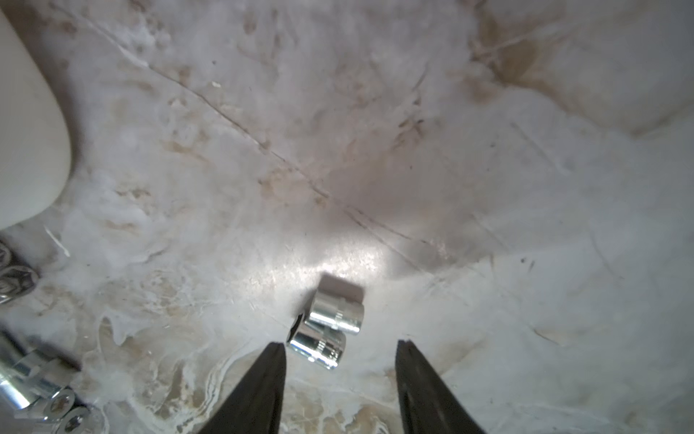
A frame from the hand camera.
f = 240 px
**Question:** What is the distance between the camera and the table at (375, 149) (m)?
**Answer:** 0.094 metres

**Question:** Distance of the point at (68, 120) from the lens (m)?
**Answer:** 0.101 metres

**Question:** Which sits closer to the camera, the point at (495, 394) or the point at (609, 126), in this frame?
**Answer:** The point at (609, 126)

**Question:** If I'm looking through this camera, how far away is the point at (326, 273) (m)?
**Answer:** 0.118 metres

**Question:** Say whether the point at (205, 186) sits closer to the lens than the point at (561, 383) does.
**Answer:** Yes

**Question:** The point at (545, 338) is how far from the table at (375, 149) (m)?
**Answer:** 0.124 metres

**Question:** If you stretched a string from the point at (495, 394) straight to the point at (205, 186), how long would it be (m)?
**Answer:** 0.186 metres

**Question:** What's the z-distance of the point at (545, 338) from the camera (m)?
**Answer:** 0.122 metres

